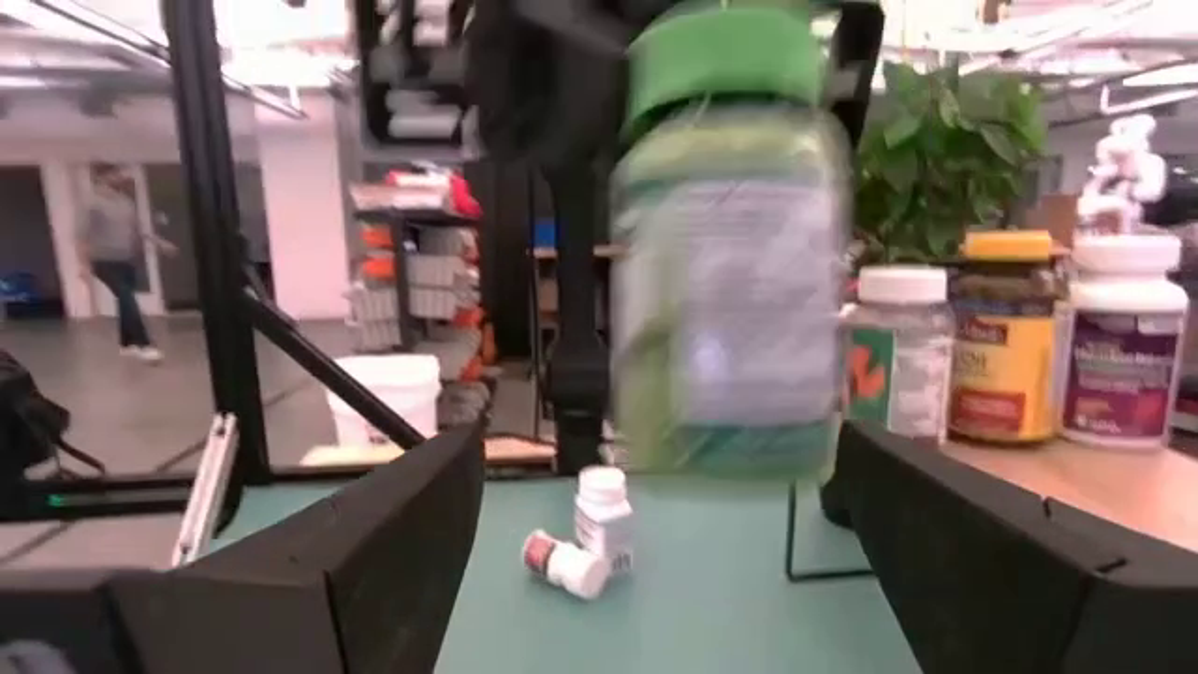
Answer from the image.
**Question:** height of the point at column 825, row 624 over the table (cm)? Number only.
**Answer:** 0.0

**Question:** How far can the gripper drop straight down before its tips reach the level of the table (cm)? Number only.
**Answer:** 25.4

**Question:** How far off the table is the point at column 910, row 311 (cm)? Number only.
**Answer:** 23.8

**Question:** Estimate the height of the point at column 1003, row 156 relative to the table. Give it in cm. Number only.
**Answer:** 33.7

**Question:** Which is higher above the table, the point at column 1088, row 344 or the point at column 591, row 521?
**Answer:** point at column 1088, row 344

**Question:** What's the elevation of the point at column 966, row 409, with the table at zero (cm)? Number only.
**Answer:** 17.2

